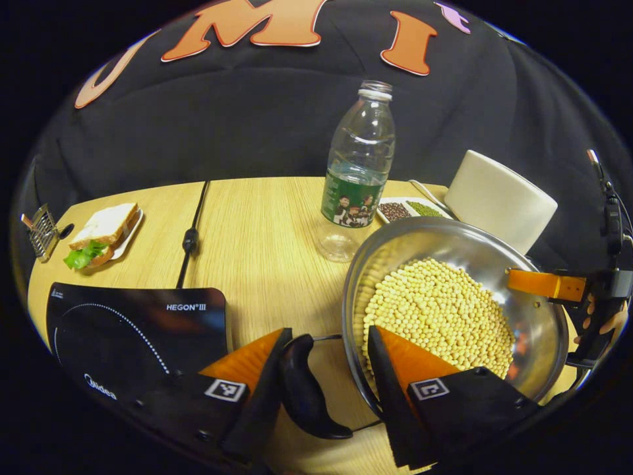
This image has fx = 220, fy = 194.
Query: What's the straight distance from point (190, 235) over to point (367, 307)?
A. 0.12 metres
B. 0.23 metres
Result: B.
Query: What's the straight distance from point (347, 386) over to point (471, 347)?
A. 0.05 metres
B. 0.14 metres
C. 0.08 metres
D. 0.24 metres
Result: B.
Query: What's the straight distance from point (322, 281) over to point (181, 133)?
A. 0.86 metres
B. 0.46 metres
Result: B.
